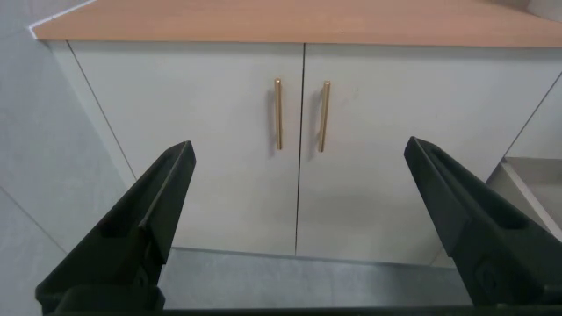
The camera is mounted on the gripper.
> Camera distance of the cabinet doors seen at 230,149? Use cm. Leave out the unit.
55.7
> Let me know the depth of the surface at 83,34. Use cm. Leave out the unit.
41.5
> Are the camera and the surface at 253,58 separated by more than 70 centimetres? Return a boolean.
False
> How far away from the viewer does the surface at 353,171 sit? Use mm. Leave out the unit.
571
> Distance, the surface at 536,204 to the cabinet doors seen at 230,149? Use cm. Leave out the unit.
54.1
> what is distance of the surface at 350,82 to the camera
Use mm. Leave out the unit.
435
